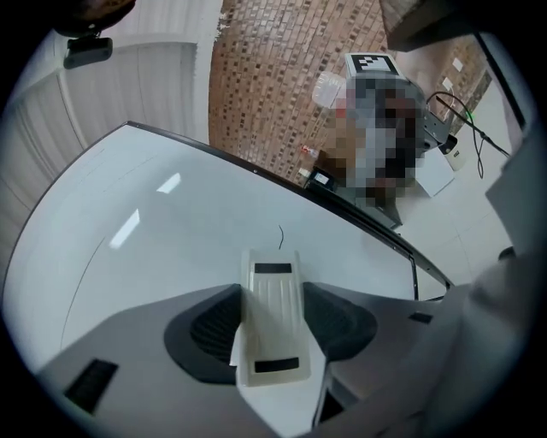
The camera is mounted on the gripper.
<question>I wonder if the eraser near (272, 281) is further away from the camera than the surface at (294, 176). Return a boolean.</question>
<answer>false</answer>
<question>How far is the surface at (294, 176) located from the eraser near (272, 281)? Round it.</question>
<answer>167 cm</answer>
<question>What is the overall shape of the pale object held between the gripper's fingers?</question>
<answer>A long rounded rectangle</answer>
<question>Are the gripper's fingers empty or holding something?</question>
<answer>The fingers are closed around a pale object.</answer>
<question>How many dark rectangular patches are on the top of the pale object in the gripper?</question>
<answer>Two</answer>
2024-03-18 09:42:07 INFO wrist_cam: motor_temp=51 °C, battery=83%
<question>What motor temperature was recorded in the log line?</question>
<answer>The log line recorded a motor temperature of 51 °C.</answer>
